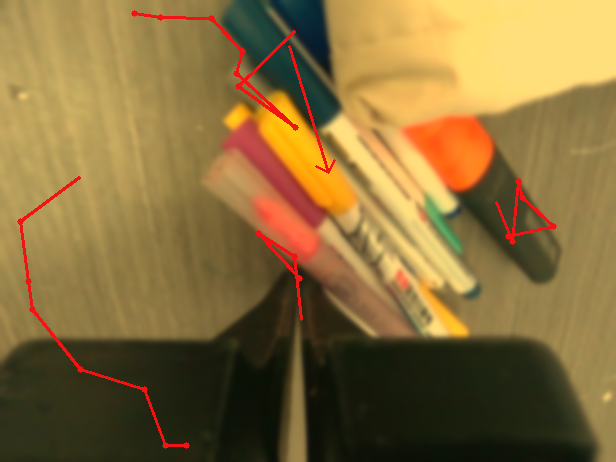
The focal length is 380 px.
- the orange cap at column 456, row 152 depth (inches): 5.2
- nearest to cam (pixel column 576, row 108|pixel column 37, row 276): pixel column 37, row 276
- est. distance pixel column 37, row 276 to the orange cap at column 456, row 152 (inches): 5.9
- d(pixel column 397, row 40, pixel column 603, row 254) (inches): 7.1
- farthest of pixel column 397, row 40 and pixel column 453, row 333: pixel column 453, row 333
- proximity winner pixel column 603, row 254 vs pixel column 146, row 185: pixel column 146, row 185
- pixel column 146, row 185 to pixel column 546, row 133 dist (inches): 6.4
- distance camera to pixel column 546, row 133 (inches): 6.4
